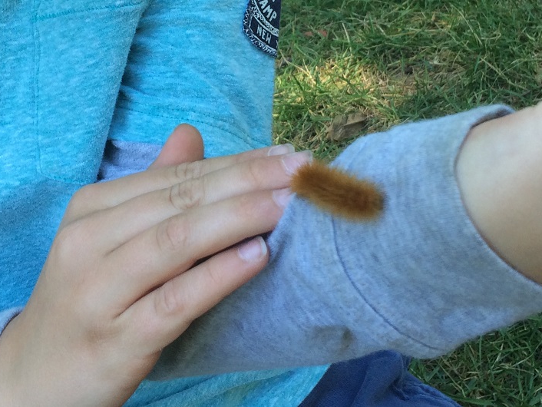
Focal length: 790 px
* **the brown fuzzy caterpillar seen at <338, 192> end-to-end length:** 3 centimetres
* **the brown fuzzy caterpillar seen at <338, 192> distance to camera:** 26 centimetres
